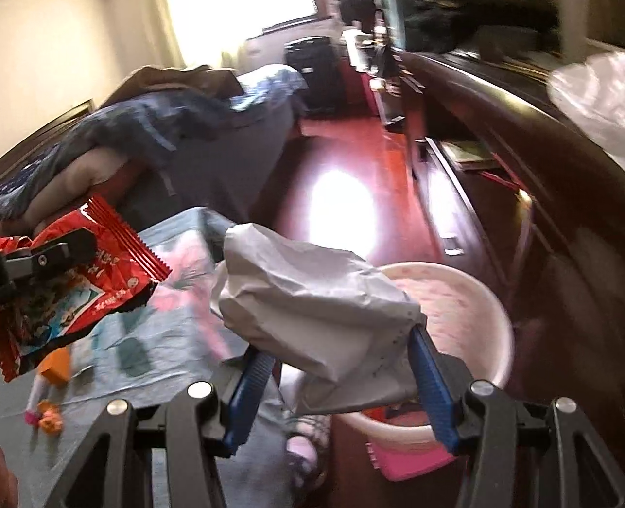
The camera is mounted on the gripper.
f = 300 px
Can you tell how far the crumpled white paper at [313, 302] is from the camera? I need it in inches. Number only.
4.0
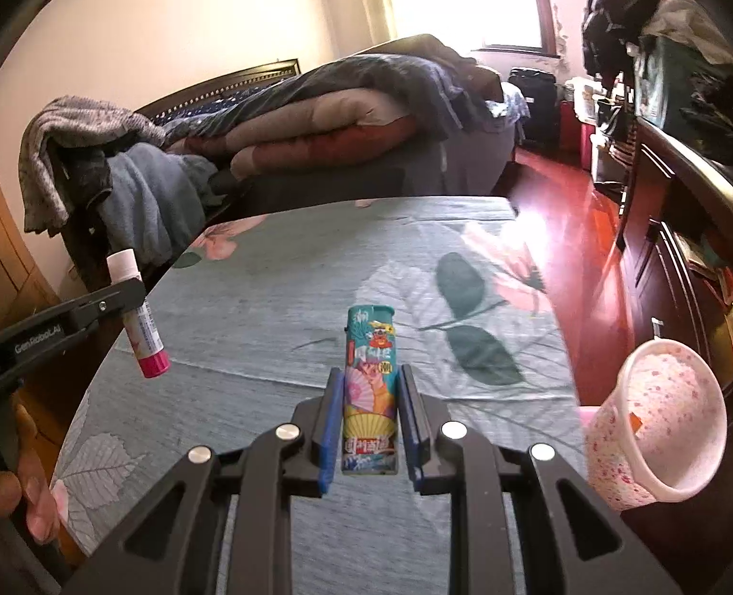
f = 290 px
Can you tell how far the teal printed lighter at [371, 390] is from the camera? I need it in inches. Number only.
4.5
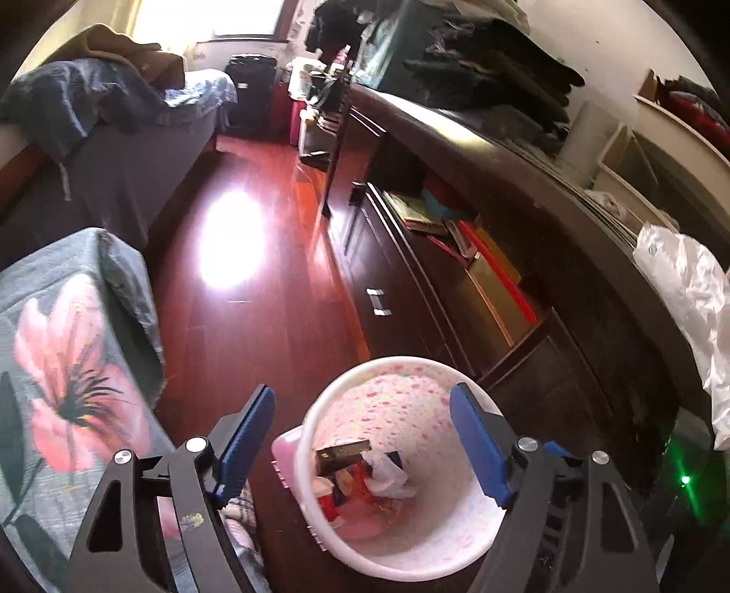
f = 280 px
Can you tell how far the dark red wooden floor at [255, 319] is from the camera? I need it in inches. Number only.
30.8
